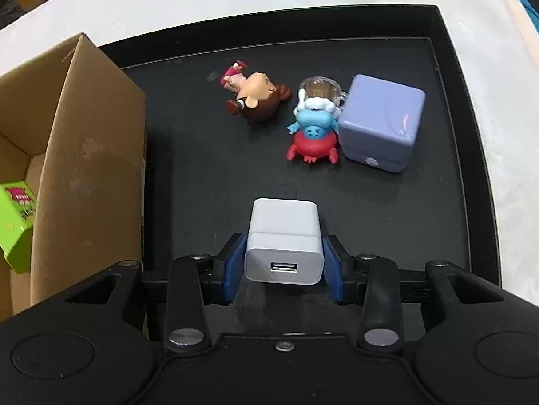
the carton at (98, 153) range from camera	145 mm.
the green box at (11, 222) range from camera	152 mm.
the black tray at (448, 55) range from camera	192 mm.
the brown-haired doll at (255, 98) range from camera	196 mm.
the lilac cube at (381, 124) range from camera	157 mm.
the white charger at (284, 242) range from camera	122 mm.
